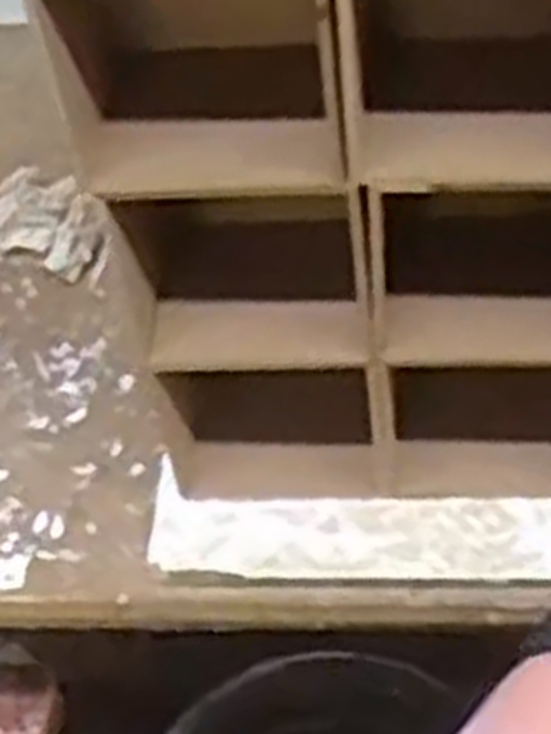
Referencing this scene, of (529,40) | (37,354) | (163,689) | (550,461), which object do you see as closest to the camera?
(529,40)

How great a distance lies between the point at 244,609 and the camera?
27.58 inches

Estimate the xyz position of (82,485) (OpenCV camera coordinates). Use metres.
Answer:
(-0.107, 0.065, 0.752)

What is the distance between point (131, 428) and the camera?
0.773m

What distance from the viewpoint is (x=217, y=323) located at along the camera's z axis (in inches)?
25.41

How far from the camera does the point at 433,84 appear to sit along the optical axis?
2.046 ft

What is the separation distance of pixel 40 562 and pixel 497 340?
0.895ft

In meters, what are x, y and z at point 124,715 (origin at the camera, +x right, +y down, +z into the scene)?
(-0.147, 0.341, 1.337)

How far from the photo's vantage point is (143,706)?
1326 mm

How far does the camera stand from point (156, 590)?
2.304ft

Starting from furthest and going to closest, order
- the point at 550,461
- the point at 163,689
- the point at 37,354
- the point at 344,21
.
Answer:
the point at 163,689, the point at 37,354, the point at 550,461, the point at 344,21

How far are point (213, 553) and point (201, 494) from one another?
4.3 cm

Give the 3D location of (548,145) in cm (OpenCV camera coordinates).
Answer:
(11.4, -9.3, 55.1)

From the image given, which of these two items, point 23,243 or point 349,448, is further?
point 23,243

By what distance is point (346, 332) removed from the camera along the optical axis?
0.626m

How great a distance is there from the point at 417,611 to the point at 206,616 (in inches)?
4.31

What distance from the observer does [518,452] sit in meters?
0.713

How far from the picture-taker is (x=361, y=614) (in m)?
0.696

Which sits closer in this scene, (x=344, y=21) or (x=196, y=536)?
(x=344, y=21)

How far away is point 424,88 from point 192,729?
60.3 centimetres

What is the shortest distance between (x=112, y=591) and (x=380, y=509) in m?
0.146

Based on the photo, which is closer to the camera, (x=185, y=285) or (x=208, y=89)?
(x=208, y=89)

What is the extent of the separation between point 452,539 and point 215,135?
9.98 inches
